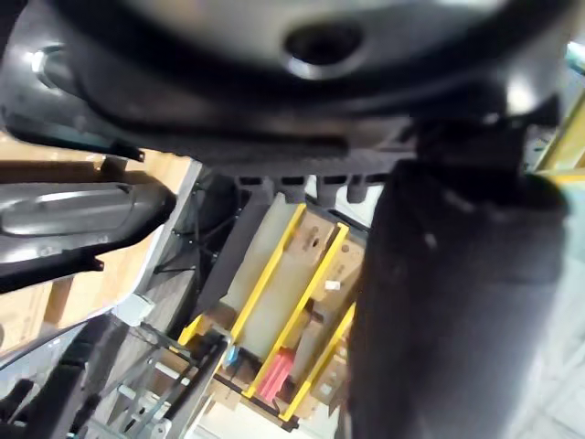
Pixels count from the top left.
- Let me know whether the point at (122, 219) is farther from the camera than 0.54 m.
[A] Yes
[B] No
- B
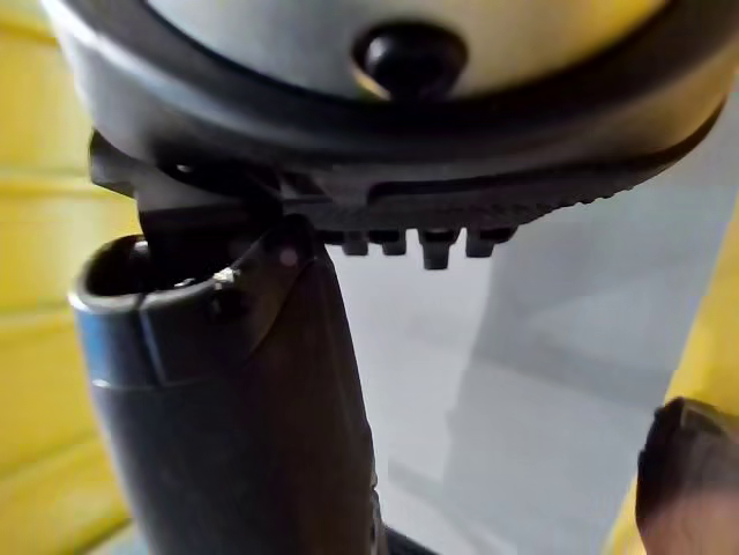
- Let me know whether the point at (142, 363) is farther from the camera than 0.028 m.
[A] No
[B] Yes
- B
